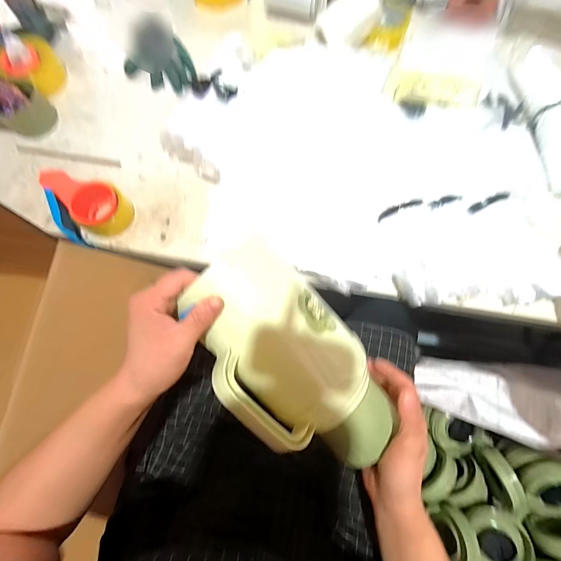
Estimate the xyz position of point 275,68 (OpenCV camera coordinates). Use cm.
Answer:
(-1.0, -43.6, 62.1)

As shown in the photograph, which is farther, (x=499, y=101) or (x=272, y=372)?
(x=499, y=101)

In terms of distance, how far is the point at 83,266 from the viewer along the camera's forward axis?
1.721 ft

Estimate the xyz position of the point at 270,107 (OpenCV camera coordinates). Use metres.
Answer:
(-0.020, -0.344, 0.602)

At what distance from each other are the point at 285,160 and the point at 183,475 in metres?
0.55

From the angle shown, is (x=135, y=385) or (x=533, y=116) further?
(x=533, y=116)

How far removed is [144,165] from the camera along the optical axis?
23.75 inches

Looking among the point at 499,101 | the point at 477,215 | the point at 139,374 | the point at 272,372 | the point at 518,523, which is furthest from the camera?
the point at 518,523

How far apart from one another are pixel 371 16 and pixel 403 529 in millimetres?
867

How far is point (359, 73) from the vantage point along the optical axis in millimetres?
624

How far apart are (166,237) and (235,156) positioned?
199mm

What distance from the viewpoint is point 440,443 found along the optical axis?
78.0 centimetres

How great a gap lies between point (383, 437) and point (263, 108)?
0.60 meters

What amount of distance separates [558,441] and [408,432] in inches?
18.41

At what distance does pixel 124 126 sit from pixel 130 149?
5.6cm

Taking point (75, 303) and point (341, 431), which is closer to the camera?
point (341, 431)

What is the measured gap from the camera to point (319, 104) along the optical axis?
61.5 cm

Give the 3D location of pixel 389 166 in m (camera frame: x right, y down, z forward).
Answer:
(0.206, -0.216, 0.575)

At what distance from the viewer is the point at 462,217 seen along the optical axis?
51.1 centimetres

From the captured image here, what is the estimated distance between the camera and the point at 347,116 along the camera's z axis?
60.9 cm

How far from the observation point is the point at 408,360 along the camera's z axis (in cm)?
45.2

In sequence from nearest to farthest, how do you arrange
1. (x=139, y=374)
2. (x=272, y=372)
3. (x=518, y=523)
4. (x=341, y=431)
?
(x=139, y=374)
(x=272, y=372)
(x=341, y=431)
(x=518, y=523)

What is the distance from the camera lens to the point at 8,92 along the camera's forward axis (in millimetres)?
572
